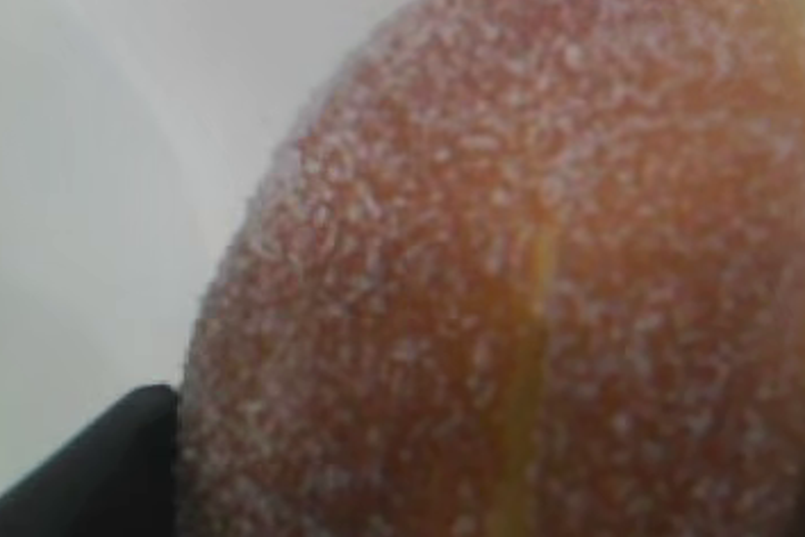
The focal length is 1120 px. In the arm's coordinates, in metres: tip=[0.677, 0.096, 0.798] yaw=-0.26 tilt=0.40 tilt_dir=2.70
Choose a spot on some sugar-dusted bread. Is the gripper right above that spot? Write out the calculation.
Sugar-dusted bread: pixel (526, 349)
Spot straight below the gripper: (504, 466)
Gap right in the picture ≈ 0.011 m
Gap up in the picture ≈ 0.027 m
Picture right, in the arm's axes = (cos(yaw), sin(yaw)) = (cos(-0.26), sin(-0.26)) = (0.966, -0.257)
Picture up, in the arm's axes = (-sin(yaw), cos(yaw)) = (0.257, 0.966)
Move = gap right × picture right + gap up × picture up = 0.011 × (0.966, -0.257) + 0.027 × (0.257, 0.966) = (0.018, 0.023) m
Target = tip + move = (0.677, 0.096) + (0.018, 0.023) = (0.695, 0.119) m
Length of the move = √(0.018² + 0.023²) = 0.029 m
Lined up (within 0.02 m)? 0.029 ≥ 0.02, so no
